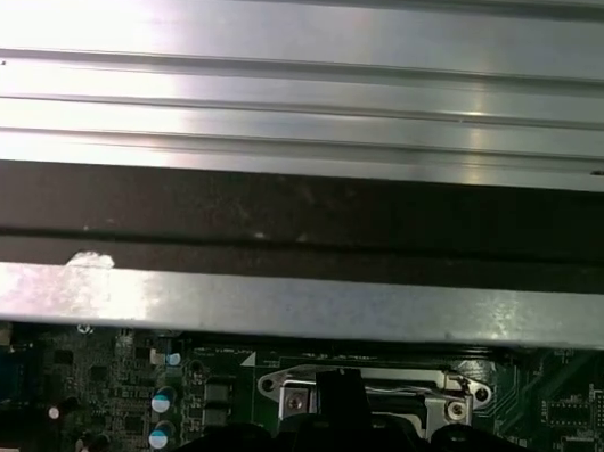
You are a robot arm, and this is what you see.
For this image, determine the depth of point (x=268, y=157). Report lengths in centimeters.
In this image, the depth of point (x=268, y=157) is roughly 23.1 centimeters.

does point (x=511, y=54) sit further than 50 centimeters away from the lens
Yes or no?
no

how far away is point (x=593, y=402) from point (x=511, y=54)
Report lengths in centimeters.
The Euclidean distance from point (x=511, y=54) to point (x=593, y=402) measures 17.2 centimeters.

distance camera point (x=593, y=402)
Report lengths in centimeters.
Point (x=593, y=402) sits 19.9 centimeters from the camera.

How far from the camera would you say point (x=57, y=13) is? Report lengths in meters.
The range from the camera to point (x=57, y=13) is 0.227 meters.

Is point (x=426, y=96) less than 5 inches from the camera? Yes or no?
no

